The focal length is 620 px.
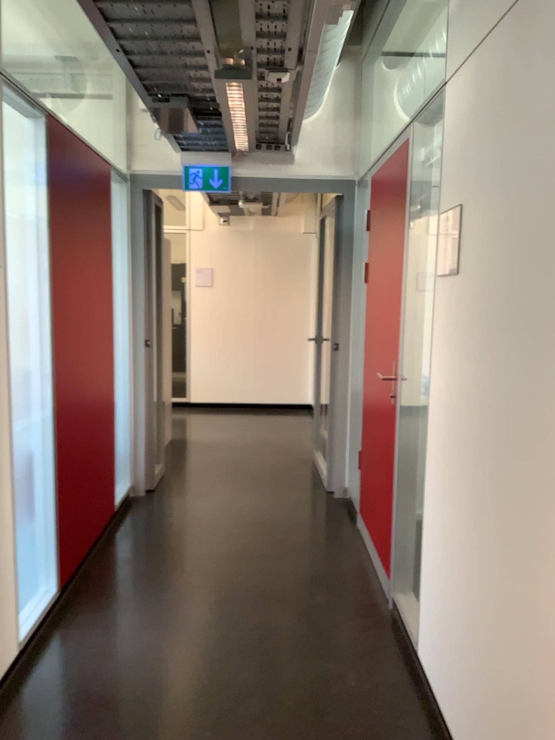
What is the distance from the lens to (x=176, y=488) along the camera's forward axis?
448 centimetres

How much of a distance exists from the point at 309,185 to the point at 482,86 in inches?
97.2

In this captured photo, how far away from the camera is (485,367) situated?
1.66 m

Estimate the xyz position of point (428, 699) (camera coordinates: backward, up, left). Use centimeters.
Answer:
(-214, -114, -51)

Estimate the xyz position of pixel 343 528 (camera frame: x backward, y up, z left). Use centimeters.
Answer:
(-378, -98, -40)

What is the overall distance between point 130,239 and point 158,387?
4.03ft

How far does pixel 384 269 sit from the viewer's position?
321 cm

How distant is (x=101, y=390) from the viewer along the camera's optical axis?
351 centimetres

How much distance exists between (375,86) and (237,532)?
9.78ft

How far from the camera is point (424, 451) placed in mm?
2312

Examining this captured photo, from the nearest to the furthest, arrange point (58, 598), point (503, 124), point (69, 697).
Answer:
point (503, 124) < point (69, 697) < point (58, 598)

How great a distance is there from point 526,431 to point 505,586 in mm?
394

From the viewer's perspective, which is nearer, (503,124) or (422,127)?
(503,124)

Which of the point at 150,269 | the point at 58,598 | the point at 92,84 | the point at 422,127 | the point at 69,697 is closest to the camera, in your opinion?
the point at 69,697

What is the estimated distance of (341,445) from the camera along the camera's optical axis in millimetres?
4133

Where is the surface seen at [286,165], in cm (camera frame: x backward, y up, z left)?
(-402, 131, -5)

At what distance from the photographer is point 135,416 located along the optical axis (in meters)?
4.21

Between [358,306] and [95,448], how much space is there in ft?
5.58

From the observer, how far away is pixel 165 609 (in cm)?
279

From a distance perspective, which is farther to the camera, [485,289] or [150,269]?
[150,269]

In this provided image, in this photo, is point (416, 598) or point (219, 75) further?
point (219, 75)

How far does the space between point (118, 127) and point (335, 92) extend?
4.62 ft

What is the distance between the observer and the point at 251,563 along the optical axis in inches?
129
